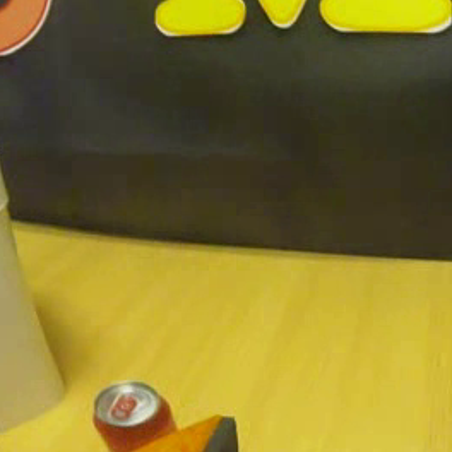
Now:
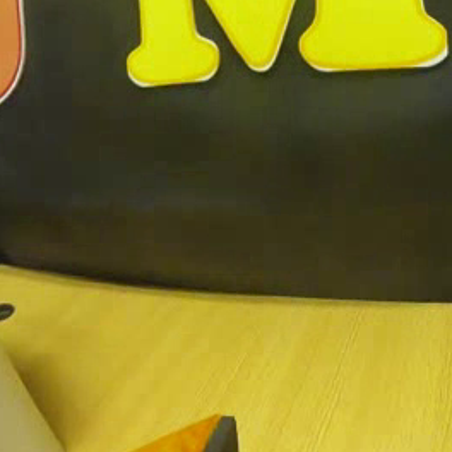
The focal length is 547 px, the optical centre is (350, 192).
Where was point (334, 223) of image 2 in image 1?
[333, 175]
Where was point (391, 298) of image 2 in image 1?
[378, 253]
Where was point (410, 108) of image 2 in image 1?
[413, 70]
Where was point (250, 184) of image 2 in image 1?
[259, 134]
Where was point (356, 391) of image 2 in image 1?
[350, 330]
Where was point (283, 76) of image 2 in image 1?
[302, 33]
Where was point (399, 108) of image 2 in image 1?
[404, 70]
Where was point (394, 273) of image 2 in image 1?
[384, 227]
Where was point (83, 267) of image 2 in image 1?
[77, 218]
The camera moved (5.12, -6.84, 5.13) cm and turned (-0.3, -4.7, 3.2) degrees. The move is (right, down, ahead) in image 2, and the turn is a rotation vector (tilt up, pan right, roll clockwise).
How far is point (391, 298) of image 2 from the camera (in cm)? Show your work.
In image 1: (378, 253)
Lens distortion: too large to triangulate
Estimated depth ≈ 69.0 cm
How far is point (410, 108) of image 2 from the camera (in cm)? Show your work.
In image 1: (413, 70)
Lens distortion: too large to triangulate
Estimated depth ≈ 53.8 cm
